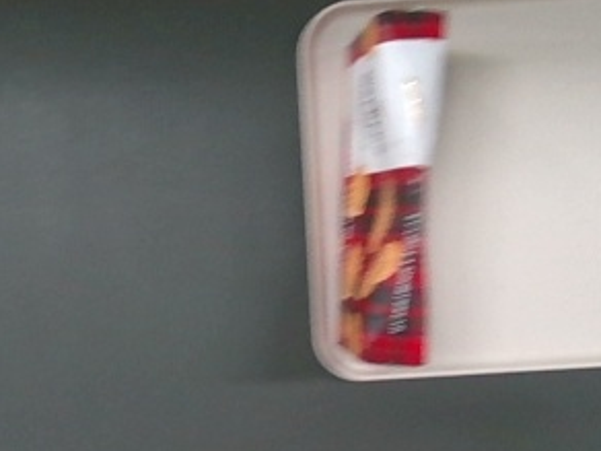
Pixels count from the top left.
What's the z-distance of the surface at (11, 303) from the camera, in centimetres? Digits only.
58
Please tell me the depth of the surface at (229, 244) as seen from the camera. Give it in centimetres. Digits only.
59
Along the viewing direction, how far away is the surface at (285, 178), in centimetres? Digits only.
59
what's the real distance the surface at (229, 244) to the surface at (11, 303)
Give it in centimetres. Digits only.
17
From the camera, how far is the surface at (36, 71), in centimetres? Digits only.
58
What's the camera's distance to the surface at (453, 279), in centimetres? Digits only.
60
